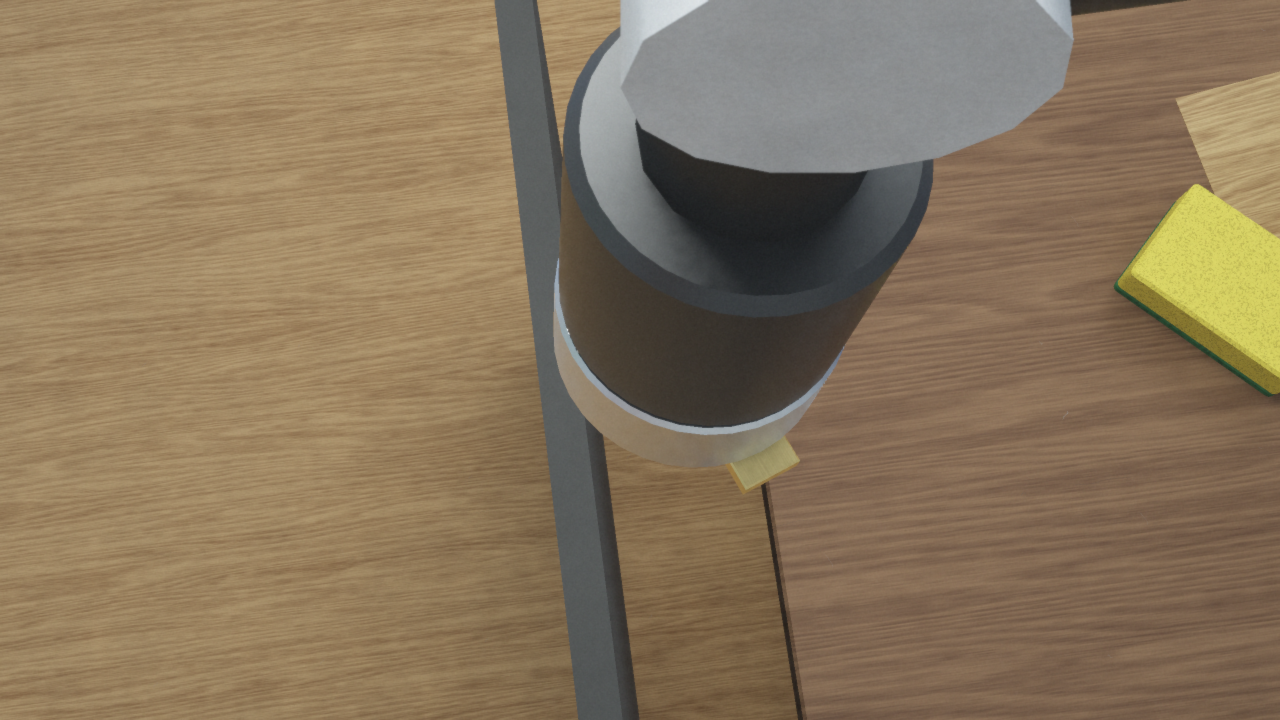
What's the range from the camera to the surface at (40, 286)? Give it in millimetres. A rough figure will do. Around 1474 mm
What's the range from the camera to the surface at (1247, 297)? Give it in millimetres. A rough figure will do. Around 728 mm
What's the range from the camera to the surface at (1137, 286)? Give it in millimetres. A rough figure will do. Around 739 mm
What's the range from the camera to the surface at (415, 711)? Give it in millimetres. A rough figure will do. Around 1353 mm
What's the range from the camera to the surface at (935, 131)? Give it in millimetres. A rough figure will do. Around 180 mm
What's the range from the camera to the surface at (607, 408)? Give it in millimetres. A rough figure will do. Around 306 mm
Depth reading at the surface at (1007, 329)? Give it in millimetres. A rough figure will do. Around 757 mm
Q: distance between the surface at (1007, 329) and the surface at (415, 711)? Give it in millimetres. A rough figure will do. Around 853 mm
